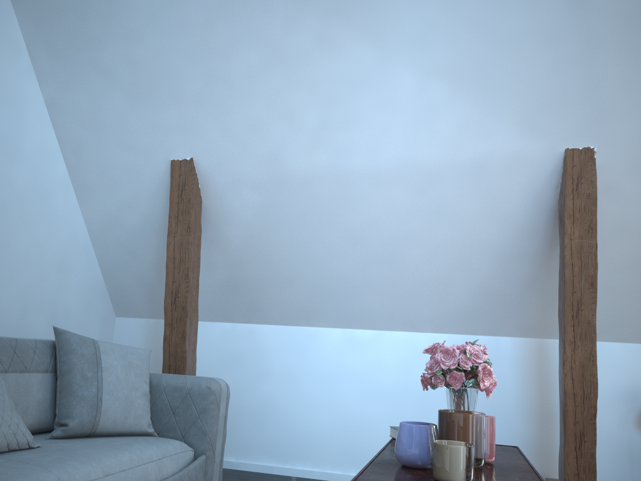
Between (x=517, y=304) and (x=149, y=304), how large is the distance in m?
2.49

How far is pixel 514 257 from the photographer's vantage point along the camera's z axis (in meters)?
3.18

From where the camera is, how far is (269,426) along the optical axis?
366 cm

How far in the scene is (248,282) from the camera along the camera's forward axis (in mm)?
3682

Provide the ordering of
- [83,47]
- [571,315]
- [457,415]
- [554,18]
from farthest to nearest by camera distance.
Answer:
1. [83,47]
2. [571,315]
3. [554,18]
4. [457,415]

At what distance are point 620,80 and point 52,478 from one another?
2.86 m

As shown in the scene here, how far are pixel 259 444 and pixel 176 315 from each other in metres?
1.07

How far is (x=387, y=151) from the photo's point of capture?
304 centimetres

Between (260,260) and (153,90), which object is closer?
(153,90)

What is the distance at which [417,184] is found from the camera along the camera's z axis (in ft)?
10.2

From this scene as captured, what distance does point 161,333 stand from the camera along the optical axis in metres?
3.99

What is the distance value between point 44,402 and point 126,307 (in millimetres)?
1636

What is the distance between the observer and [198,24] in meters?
2.94

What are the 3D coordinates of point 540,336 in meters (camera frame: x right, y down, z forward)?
(1.34, 0.59, 3.38)

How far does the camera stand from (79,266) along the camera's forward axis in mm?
3701

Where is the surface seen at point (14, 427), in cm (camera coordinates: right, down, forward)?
(-111, 68, 201)

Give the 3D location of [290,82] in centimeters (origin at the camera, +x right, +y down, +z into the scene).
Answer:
(-16, -85, 298)

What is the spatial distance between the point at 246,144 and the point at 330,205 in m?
0.60

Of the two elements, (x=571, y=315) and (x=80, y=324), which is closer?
(x=571, y=315)

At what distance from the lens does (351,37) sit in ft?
9.20

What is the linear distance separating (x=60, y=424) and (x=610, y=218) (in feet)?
9.37

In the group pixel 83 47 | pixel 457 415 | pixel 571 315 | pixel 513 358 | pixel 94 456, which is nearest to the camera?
pixel 457 415
